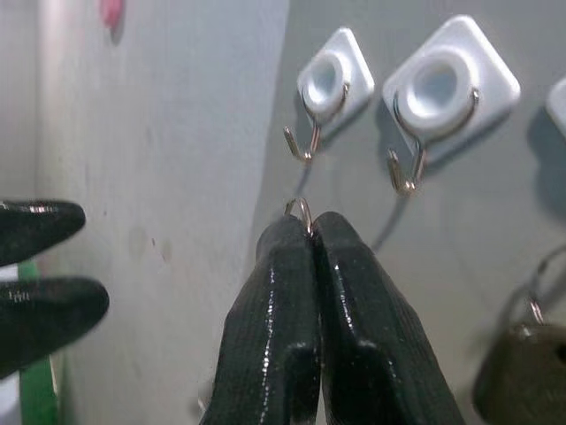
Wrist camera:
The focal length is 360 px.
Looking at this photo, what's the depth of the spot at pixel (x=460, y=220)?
About 0.133 m.

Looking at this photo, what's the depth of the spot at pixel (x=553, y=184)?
About 0.110 m.

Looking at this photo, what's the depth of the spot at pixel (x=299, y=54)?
About 0.211 m.

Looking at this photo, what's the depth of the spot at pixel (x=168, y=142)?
About 0.369 m.

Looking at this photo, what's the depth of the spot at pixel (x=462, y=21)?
About 0.128 m.

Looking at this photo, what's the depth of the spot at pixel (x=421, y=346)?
About 0.060 m.

